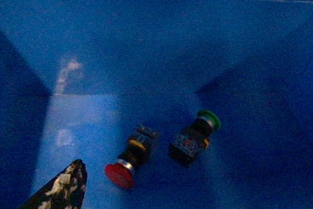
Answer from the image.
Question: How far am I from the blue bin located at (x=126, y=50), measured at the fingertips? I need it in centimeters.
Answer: 30.0 centimetres

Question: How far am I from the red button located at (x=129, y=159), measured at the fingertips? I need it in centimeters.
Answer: 23.2 centimetres

